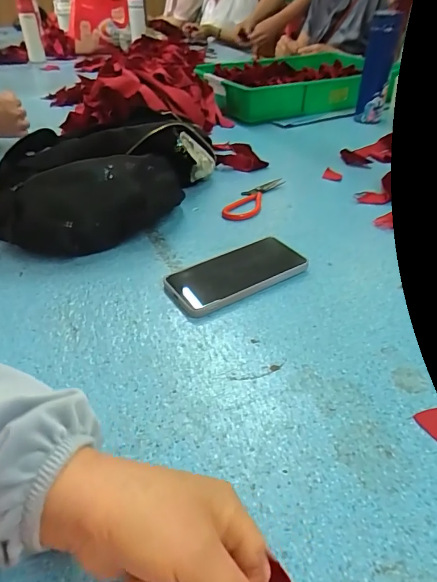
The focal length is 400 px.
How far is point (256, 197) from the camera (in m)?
0.651
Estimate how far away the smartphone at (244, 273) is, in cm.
48.0
